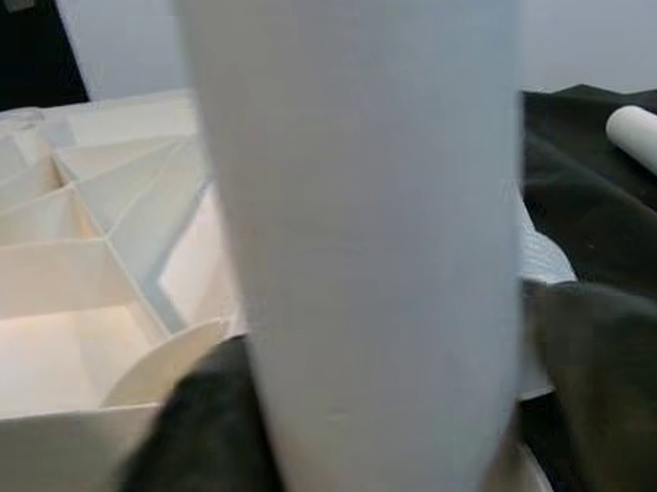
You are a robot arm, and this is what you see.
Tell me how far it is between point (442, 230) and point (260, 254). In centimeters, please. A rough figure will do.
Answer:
2 centimeters
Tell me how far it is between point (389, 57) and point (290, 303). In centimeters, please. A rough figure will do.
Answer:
3 centimeters
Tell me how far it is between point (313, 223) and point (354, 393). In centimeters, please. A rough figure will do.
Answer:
2 centimeters
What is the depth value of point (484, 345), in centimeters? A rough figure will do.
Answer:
7 centimeters
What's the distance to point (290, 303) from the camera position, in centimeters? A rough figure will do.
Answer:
7 centimeters
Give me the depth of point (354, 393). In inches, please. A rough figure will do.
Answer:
3 inches
